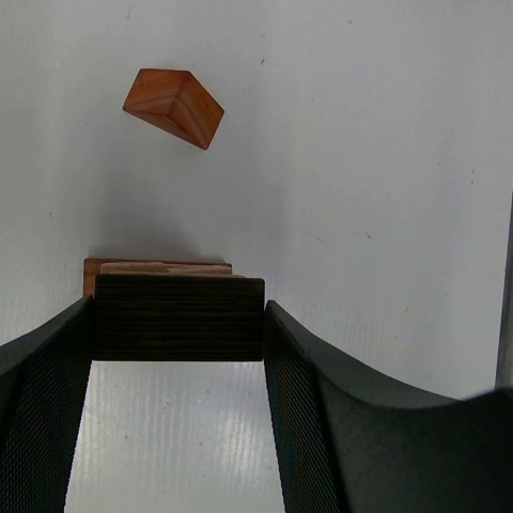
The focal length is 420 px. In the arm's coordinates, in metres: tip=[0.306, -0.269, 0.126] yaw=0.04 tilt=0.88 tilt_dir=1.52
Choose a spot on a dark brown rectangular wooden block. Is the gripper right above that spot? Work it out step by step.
Dark brown rectangular wooden block: at (155, 317)
Where the gripper would land: (178, 308)
Gap right in the picture ≈ -0.008 m
Gap up in the picture ≈ -0.003 m
Picture right, in the arm's axes = (cos(yaw), sin(yaw)) = (cos(0.04), sin(0.04)) = (0.999, 0.040)
Picture up, in the arm's axes = (-sin(yaw), cos(yaw)) = (-0.040, 0.999)
Move = gap right × picture right + gap up × picture up = -0.008 × (0.999, 0.040) + (-0.003) × (-0.040, 0.999) = (-0.008, -0.003) m
New position = tip + move = (0.306, -0.269) + (-0.008, -0.003) = (0.298, -0.272) m
Distance to move = √((-0.008)² + (-0.003)²) = 0.009 m
Lined up (within 0.02 m)? 0.009 < 0.02, so yes
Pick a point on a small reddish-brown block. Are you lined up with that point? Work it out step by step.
Small reddish-brown block: at (167, 98)
Where the gripper would land: (178, 308)
Gap right in the picture ≈ -0.002 m
Gap up in the picture ≈ 0.109 m
Picture right, in the arm's axes = (cos(yaw), sin(yaw)) = (cos(0.04), sin(0.04)) = (0.999, 0.040)
Picture up, in the arm's axes = (-sin(yaw), cos(yaw)) = (-0.040, 0.999)
Move = gap right × picture right + gap up × picture up = -0.002 × (0.999, 0.040) + 0.109 × (-0.040, 0.999) = (-0.006, 0.109) m
New position = tip + move = (0.306, -0.269) + (-0.006, 0.109) = (0.300, -0.160) m
Distance to move = √((-0.006)² + 0.109²) = 0.109 m
Lined up (within 0.02 m)? 0.109 ≥ 0.02, so no
